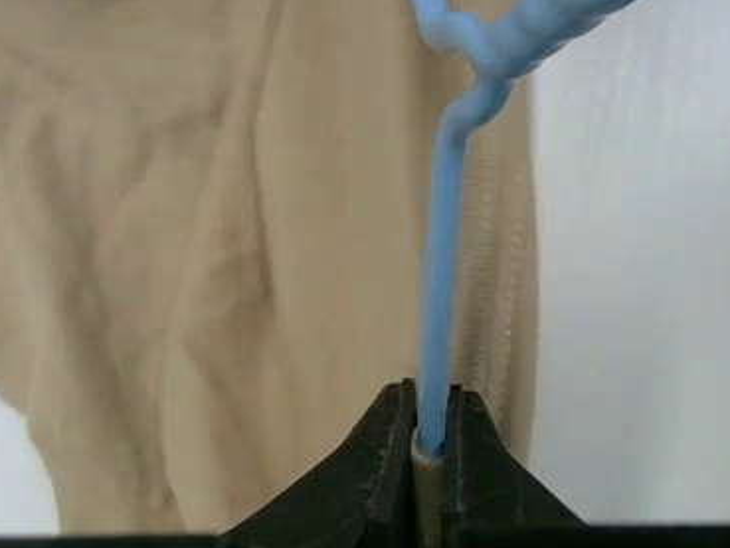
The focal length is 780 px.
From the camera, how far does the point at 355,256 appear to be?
0.22 meters

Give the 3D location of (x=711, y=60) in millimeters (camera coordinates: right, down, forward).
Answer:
(113, -70, 244)

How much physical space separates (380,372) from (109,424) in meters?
0.10

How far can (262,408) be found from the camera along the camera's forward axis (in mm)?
240

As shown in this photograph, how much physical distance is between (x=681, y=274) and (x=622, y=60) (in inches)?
2.88

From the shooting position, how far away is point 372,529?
8.2 centimetres

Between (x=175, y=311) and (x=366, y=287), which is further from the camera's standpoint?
(x=175, y=311)

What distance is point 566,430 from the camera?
0.26 meters

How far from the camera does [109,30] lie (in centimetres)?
26.3

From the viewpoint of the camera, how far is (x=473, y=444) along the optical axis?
0.359ft

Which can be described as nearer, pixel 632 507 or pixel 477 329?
pixel 477 329

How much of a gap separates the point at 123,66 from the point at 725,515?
25.2 cm

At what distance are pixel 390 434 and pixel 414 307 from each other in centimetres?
9.4

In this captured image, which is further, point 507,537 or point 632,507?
point 632,507

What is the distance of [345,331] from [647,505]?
0.413ft

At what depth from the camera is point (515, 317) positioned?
21.5cm

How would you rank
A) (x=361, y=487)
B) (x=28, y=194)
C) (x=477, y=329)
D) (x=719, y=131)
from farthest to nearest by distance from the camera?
1. (x=28, y=194)
2. (x=719, y=131)
3. (x=477, y=329)
4. (x=361, y=487)

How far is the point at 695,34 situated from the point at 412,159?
0.11 m

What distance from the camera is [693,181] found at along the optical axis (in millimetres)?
247

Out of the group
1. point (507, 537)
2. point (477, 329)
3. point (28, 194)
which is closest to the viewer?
point (507, 537)

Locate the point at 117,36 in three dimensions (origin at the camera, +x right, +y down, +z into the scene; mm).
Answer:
(-78, -75, 263)

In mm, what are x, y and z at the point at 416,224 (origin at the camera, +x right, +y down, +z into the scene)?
(14, -13, 208)

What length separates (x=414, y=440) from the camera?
12.1 centimetres
